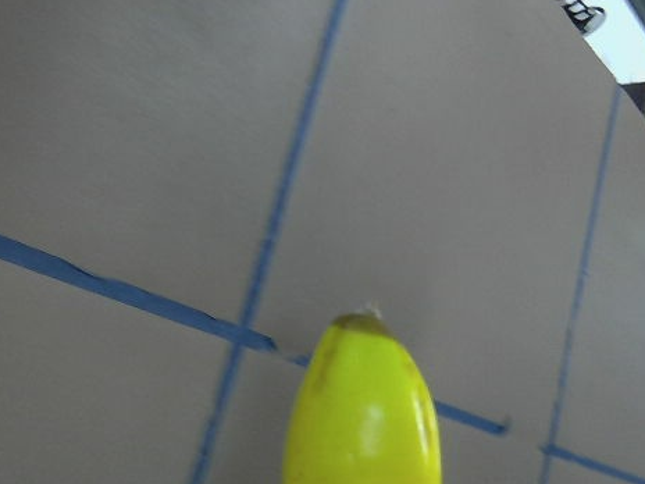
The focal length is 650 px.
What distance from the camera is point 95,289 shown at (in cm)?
31.8

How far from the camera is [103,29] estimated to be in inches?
12.33

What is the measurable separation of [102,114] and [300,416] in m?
0.18

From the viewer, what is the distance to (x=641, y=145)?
2.544 ft

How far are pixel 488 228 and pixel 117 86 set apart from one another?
345mm

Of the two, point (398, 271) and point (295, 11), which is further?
point (398, 271)

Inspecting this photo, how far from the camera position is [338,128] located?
1.402 ft

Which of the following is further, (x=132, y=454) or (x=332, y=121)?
(x=332, y=121)

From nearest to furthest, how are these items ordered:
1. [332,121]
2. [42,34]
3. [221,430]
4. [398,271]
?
[42,34]
[221,430]
[332,121]
[398,271]

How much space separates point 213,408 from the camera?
1.211 ft

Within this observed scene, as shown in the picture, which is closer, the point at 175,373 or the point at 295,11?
the point at 175,373

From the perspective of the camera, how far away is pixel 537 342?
0.62 m

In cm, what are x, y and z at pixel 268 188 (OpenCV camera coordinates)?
(-3.2, -3.2, 39.0)

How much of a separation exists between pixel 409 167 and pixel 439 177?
0.04m

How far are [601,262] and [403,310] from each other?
33.0cm

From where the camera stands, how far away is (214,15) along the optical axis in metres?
0.36

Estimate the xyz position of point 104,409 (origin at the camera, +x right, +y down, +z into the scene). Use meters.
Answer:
(-0.109, 0.084, 0.324)

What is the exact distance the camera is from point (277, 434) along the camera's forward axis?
402 millimetres

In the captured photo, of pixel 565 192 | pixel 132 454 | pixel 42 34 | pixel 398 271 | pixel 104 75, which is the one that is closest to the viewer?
pixel 42 34

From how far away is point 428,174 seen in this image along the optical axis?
19.52 inches

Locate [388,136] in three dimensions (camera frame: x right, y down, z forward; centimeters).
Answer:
(4.7, -7.5, 46.3)

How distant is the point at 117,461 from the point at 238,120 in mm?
194

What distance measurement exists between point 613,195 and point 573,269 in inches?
4.75
